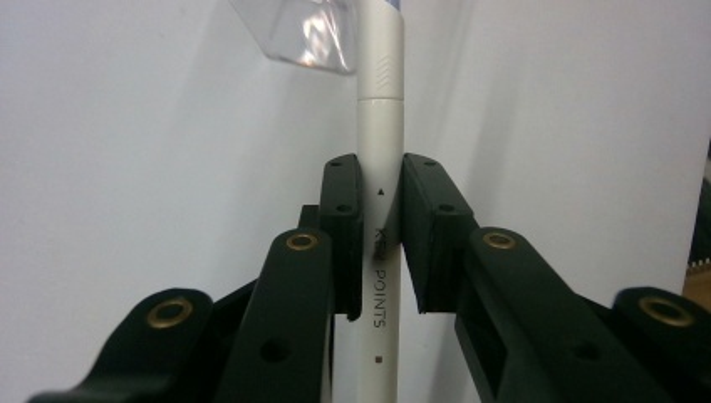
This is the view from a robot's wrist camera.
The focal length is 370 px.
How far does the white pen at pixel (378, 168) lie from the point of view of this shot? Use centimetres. 9.2 centimetres.
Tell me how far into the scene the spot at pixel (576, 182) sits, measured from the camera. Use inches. 6.8 inches.
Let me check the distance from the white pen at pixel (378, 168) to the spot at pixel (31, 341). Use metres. 0.234 metres.
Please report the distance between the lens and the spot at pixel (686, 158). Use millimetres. 168 millimetres.
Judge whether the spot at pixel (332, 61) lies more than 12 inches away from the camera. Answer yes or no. No.
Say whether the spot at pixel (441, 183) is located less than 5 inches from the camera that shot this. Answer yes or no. Yes.
